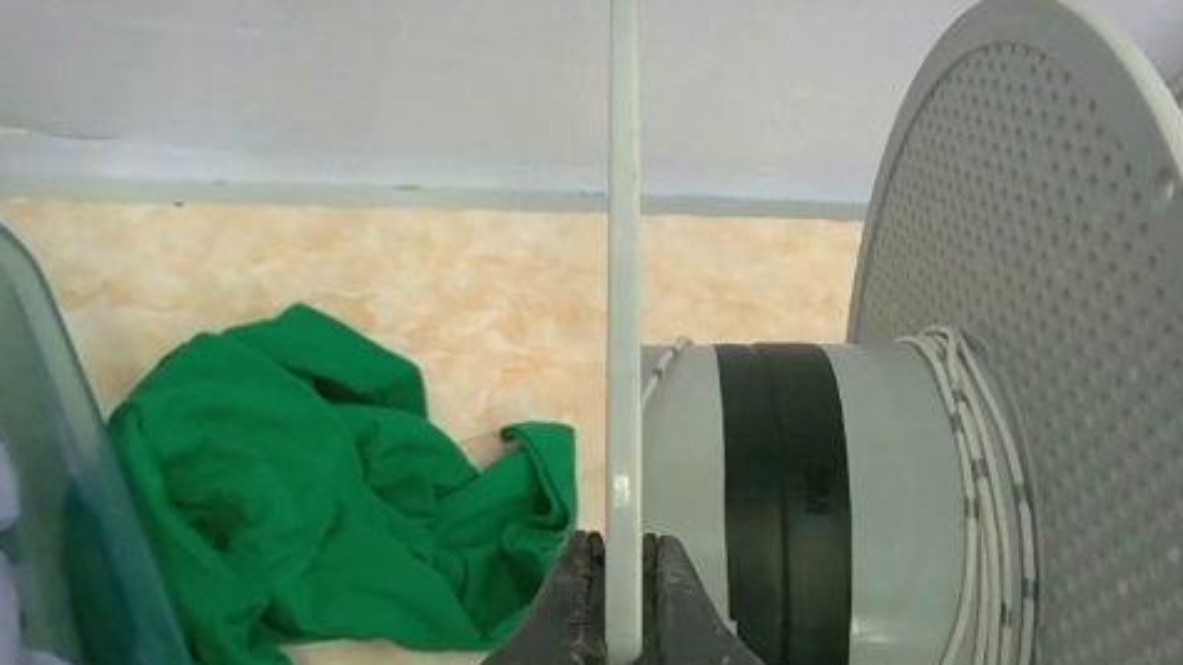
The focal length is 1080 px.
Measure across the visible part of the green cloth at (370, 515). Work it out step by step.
Actual span ≈ 19.0 cm
Opposite edges: (294, 308), (419, 649)
Span in the image = sqrt((419 - 294)^2 + (649 - 308)^2) = 363 px
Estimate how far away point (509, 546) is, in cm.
55.3
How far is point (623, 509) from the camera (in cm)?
11.4
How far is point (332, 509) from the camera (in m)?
0.50
